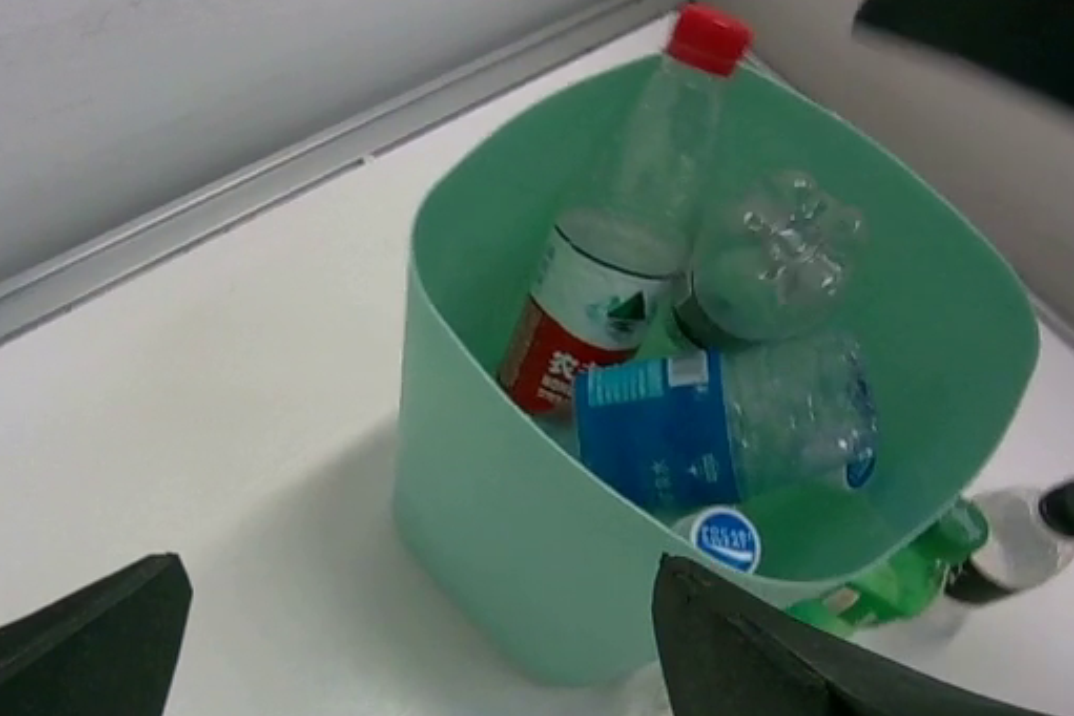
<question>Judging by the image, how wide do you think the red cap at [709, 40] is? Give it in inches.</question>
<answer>About 1.1 inches, judging by the image.</answer>
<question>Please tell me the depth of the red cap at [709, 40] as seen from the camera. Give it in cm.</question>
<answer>Maybe 31.8 centimeters.</answer>
